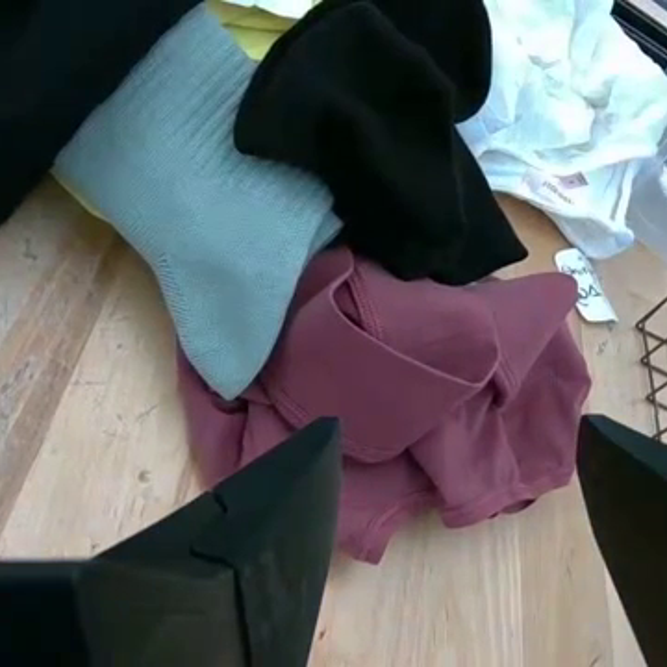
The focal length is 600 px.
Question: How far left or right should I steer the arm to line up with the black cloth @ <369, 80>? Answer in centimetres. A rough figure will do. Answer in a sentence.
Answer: Lining my fingers up with the black cloth @ <369, 80> takes a sideways move of 2 centimetres to the left.

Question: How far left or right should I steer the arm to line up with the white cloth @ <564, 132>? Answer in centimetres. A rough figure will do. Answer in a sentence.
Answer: Lining my fingers up with the white cloth @ <564, 132> takes a sideways move of 9 centimetres to the right.

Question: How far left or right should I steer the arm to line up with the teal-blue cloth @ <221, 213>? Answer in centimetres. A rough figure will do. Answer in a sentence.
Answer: Lining my fingers up with the teal-blue cloth @ <221, 213> takes a sideways move of 7 centimetres to the left.

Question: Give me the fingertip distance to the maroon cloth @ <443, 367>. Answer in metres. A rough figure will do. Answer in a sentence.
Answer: The maroon cloth @ <443, 367> is located 0.10 metres from the end effector's fingertips.

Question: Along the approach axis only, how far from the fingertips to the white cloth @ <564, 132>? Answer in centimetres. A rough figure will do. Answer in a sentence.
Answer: Along the gripper's pointing direction, the white cloth @ <564, 132> lies ahead of the fingertips by 29 centimetres.

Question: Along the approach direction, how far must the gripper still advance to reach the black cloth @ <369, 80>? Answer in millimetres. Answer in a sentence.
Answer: The remaining forward travel before the fingers are even with the black cloth @ <369, 80> is 139 millimetres.

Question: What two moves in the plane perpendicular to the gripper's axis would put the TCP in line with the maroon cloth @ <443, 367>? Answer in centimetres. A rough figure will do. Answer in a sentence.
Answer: The in-plane displacement from the gripper axis to the maroon cloth @ <443, 367> amounts to 1 centimetre to the right and 3 centimetres down.

